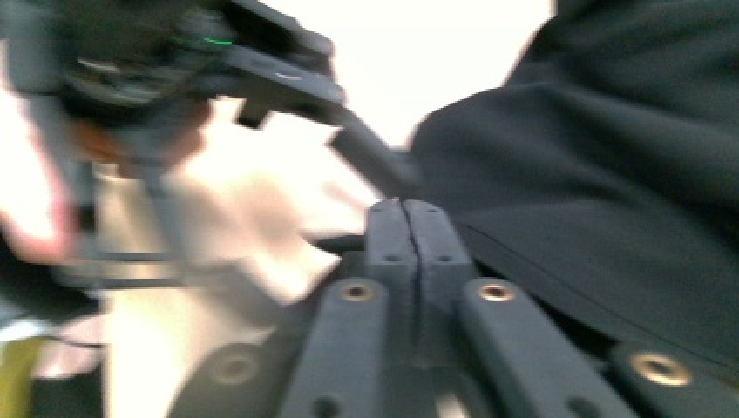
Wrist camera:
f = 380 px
The z-distance from the camera to the spot at x=657, y=239 is 129 mm.
The z-distance from the camera to the trousers at x=610, y=190 is 154 mm.
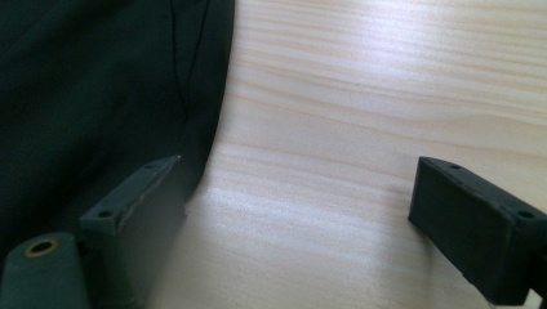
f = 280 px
The z-distance from the camera to the cloth at x=97, y=97 is 116 mm.
The z-distance from the camera to the spot at x=244, y=65 is 136 mm.
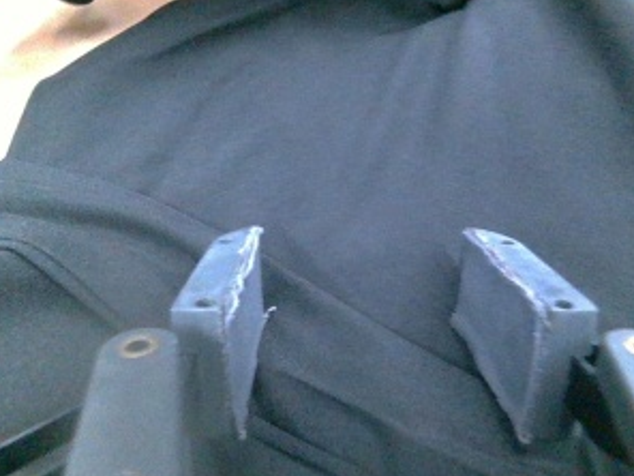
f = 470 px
The z-distance from the camera to the spot at x=315, y=151 is 165 mm.
The z-distance from the camera to the cloth at x=403, y=119 is 166 mm.
